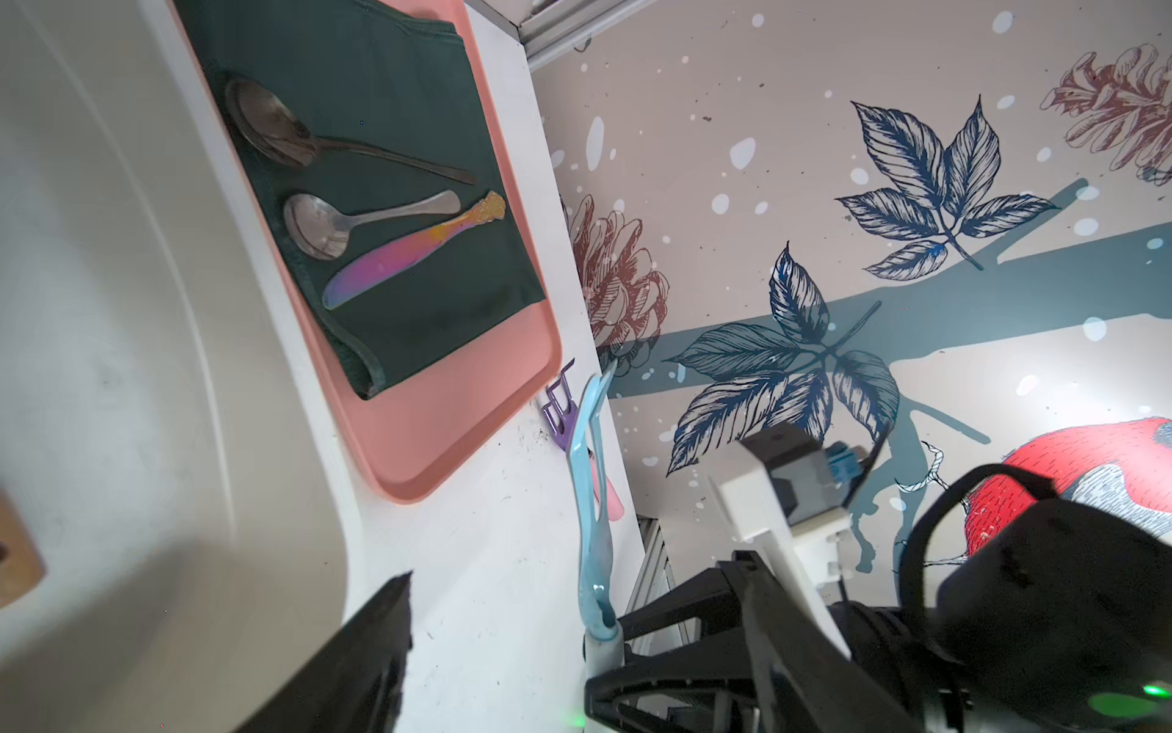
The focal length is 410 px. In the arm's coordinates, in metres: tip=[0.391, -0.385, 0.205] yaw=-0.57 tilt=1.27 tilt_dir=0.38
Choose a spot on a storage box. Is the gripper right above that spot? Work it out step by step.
Storage box: pixel (190, 443)
Spot straight below the gripper: (200, 575)
Offset right in the image ≈ -0.021 m
Offset up in the image ≈ 0.047 m
Image right, in the arm's axes = (cos(yaw), sin(yaw)) = (cos(-0.57), sin(-0.57)) = (0.842, -0.540)
Image up, in the arm's axes = (-sin(yaw), cos(yaw)) = (0.540, 0.842)
Move = offset right · image right + offset up · image up = -0.021 · (0.842, -0.540) + 0.047 · (0.540, 0.842) = (0.008, 0.051) m
Goal = tip + move = (0.391, -0.385) + (0.008, 0.051) = (0.399, -0.334) m
Length of the move = √(0.008² + 0.051²) = 0.052 m
Lined up (within 0.02 m)? 0.052 ≥ 0.02, so no
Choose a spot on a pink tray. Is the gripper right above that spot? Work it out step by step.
Pink tray: pixel (443, 413)
Spot straight below the gripper: (200, 575)
Offset right in the image ≈ 0.126 m
Offset up in the image ≈ 0.101 m
Image right, in the arm's axes = (cos(yaw), sin(yaw)) = (cos(-0.57), sin(-0.57)) = (0.842, -0.540)
Image up, in the arm's axes = (-sin(yaw), cos(yaw)) = (0.540, 0.842)
Move = offset right · image right + offset up · image up = 0.126 · (0.842, -0.540) + 0.101 · (0.540, 0.842) = (0.161, 0.017) m
Goal = tip + move = (0.391, -0.385) + (0.161, 0.017) = (0.552, -0.368) m
Length of the move = √(0.161² + 0.017²) = 0.162 m
Lined up (within 0.02 m)? 0.162 ≥ 0.02, so no
